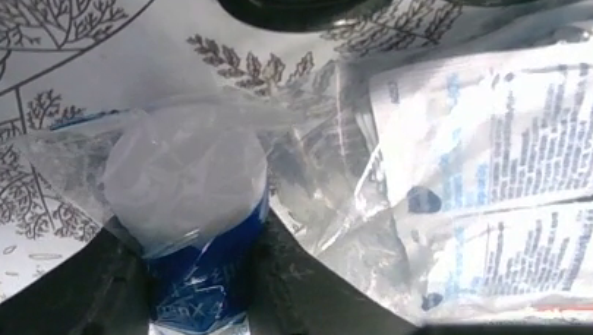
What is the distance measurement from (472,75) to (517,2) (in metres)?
0.01

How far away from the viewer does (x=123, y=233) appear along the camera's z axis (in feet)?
0.35

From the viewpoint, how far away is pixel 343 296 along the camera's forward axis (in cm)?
8.8

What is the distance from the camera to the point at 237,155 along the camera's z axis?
4.36 inches

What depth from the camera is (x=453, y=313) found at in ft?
0.62

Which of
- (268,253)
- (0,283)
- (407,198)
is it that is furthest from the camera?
(0,283)

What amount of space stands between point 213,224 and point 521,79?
0.06m

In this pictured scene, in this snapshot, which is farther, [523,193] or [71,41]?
[523,193]

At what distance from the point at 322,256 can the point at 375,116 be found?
67 millimetres

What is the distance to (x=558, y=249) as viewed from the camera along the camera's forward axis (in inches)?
6.29

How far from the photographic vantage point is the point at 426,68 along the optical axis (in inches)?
4.27

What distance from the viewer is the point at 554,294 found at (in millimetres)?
182

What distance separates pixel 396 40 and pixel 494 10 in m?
0.02

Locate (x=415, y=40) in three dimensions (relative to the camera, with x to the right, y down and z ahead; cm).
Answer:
(2.1, -2.3, 11.4)

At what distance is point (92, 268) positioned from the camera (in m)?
0.09

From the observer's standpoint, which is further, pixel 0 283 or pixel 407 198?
pixel 0 283

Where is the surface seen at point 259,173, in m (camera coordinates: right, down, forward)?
(-0.007, 0.001, 0.112)

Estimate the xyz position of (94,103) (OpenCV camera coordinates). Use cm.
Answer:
(-4.0, -1.3, 12.1)

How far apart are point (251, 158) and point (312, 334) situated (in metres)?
0.05

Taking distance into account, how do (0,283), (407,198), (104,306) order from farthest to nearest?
(0,283) → (407,198) → (104,306)

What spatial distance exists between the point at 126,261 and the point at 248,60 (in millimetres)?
42

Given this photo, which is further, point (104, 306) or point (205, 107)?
point (205, 107)

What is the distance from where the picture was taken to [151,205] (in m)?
0.11
